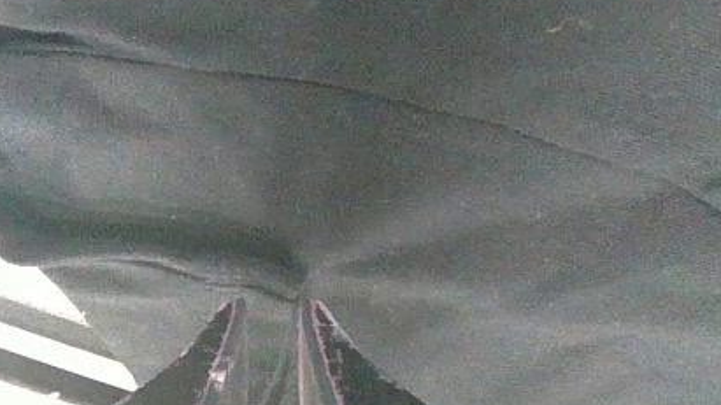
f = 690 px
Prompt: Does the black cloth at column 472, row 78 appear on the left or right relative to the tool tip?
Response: right

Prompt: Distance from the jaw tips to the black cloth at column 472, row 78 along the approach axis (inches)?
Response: 1.0

